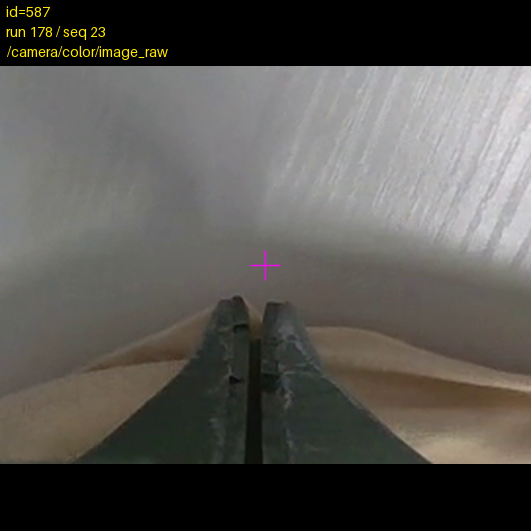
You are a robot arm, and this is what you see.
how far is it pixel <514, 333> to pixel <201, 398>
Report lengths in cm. 9.9
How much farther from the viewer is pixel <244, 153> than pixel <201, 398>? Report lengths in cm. 6.0
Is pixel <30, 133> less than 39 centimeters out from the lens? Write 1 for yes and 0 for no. 1
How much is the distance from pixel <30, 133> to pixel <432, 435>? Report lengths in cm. 10.2
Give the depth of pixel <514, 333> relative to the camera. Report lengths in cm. 17.8
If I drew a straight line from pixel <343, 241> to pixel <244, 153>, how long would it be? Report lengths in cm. 2.7
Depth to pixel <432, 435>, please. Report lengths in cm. 17.9
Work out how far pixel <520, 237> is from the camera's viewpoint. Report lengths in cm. 16.6
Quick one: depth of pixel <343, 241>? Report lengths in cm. 16.8
